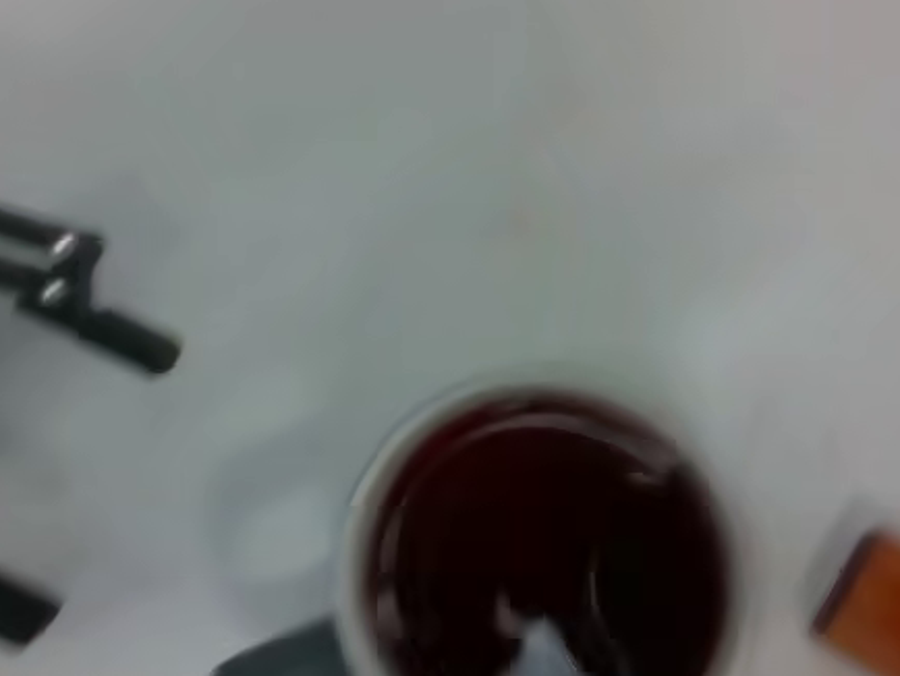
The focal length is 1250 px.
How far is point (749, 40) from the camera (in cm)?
34.1
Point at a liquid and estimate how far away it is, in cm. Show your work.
Pixel: (531, 490)
Endpoints: (368, 576), (726, 576)
Apparent size = 726 − 368 = 358 px
Real size ≈ 7.1 cm
Distance from the camera = focal length × real size ÷ apparent size = 1250 × 7.1 ÷ 358 = 24.8 cm
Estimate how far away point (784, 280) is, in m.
0.329
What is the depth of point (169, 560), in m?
0.331
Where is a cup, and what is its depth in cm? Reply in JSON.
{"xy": [328, 672], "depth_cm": 30.8}
